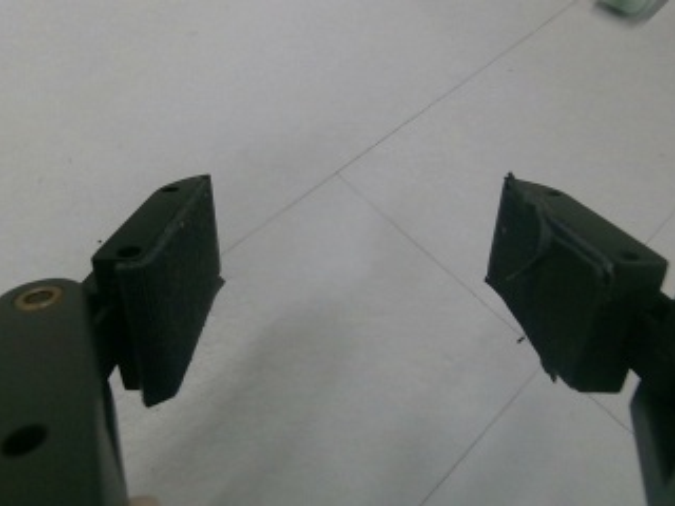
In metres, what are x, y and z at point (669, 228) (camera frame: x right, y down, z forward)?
(0.115, -0.008, 0.161)

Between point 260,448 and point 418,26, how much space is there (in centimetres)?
18.8

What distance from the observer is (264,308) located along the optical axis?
14.1cm

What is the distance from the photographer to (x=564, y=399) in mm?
132

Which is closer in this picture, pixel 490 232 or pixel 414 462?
pixel 414 462

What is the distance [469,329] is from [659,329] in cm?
7.0

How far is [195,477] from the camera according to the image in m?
0.12

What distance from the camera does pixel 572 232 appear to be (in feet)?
0.27

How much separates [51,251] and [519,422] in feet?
0.50

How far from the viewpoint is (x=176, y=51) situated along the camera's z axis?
0.20m

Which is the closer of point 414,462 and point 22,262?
point 414,462

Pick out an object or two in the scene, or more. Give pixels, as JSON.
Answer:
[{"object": "highlighter", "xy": [629, 7]}]

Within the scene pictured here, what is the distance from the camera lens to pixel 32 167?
0.16m

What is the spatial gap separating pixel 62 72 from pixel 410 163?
0.15 meters

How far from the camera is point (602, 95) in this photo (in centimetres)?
19.1

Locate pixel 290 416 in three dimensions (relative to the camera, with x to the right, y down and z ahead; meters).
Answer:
(-0.013, 0.045, 0.126)

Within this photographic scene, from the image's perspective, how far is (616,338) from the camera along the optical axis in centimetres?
7.9

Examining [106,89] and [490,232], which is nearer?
[490,232]
